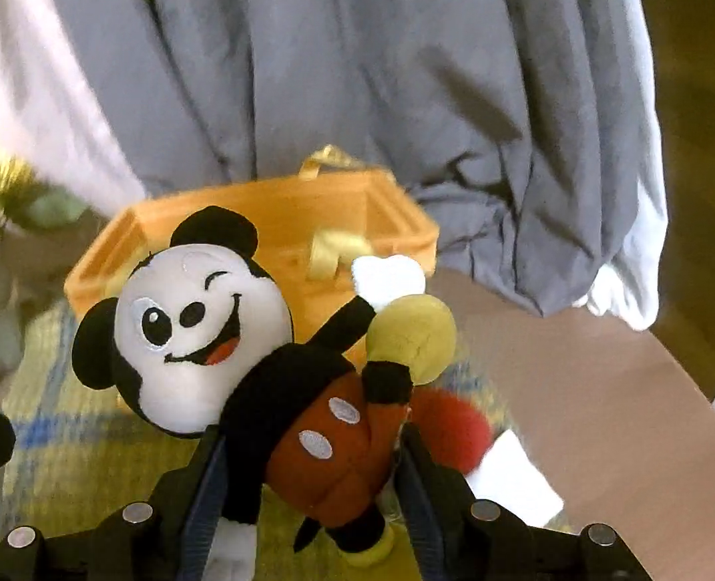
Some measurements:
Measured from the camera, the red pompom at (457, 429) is 10 inches away.
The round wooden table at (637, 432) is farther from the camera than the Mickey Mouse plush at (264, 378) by 8 inches.
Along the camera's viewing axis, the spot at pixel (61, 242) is 20 inches out.
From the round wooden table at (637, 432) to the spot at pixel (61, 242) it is 30 inches.
